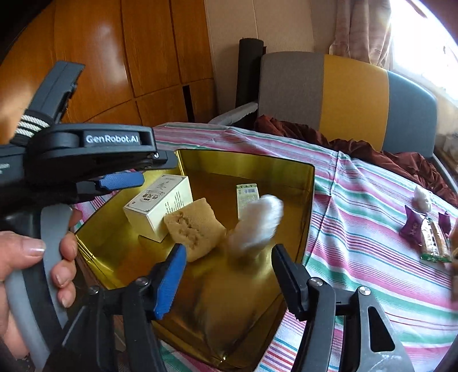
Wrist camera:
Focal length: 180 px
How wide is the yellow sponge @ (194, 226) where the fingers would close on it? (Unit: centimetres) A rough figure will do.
It's about 6 centimetres across.
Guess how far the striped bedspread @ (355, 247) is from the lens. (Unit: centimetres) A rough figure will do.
Approximately 19 centimetres.
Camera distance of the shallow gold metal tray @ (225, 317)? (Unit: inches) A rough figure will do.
Its depth is about 6 inches.
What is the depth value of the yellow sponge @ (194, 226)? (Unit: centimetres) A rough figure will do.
Somewhere near 20 centimetres.
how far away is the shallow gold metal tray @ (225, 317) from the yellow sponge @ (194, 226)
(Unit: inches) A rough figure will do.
Straight line: 4 inches.
